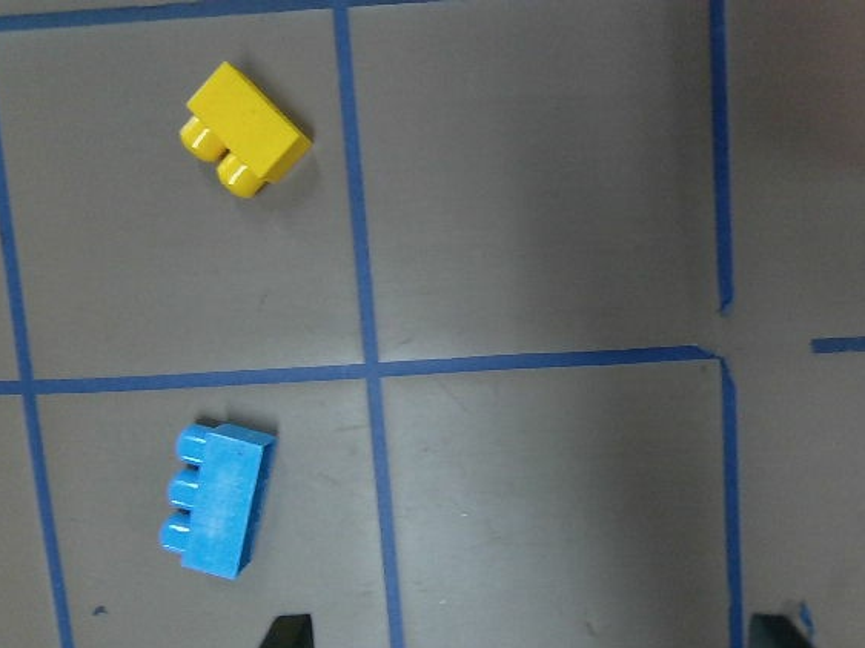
**In a left-right flipped copy of this image, is the yellow block at (235, 129) to the left or right of the gripper?**
right

**If this photo were printed across a two-page spread, which page would the blue block at (218, 495) be on, left or right?**
left

**Suppose the image is mirrored across its vertical midline. Is the yellow block at (235, 129) then left or right of centre?**
right

